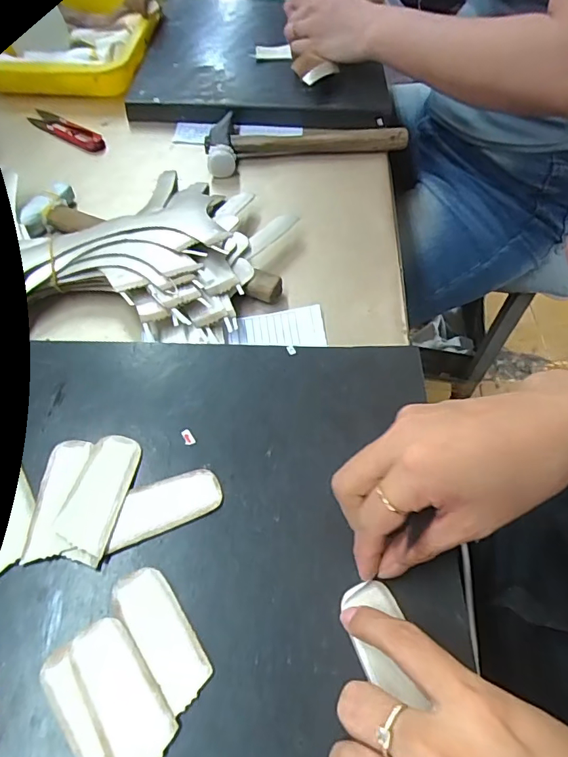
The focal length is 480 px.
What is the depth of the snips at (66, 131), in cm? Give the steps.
Opposite edges: (31, 116), (104, 150)
True size ≈ 9.1 cm
Size in pixels = √((104 - 31)² + (150 - 116)²) = 81 px
Distance = focal length × true size / size in pixels = 480 × 9.1 / 81 = 53.9 cm
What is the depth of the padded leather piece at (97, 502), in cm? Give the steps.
Opposite edges: (120, 436), (71, 560)
True size ≈ 7.9 cm
Size in pixels = √((120 - 71)² + (560 - 436)²) = 133 px
Distance = focal length × true size / size in pixels = 480 × 7.9 / 133 = 28.5 cm
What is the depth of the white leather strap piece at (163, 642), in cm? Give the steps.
Opposite edges: (129, 575), (197, 697)
True size ≈ 7.2 cm
Size in pixels = √((197 - 129)² + (697 - 575)²) = 140 px
Distance = focal length × true size / size in pixels = 480 × 7.2 / 140 = 24.7 cm
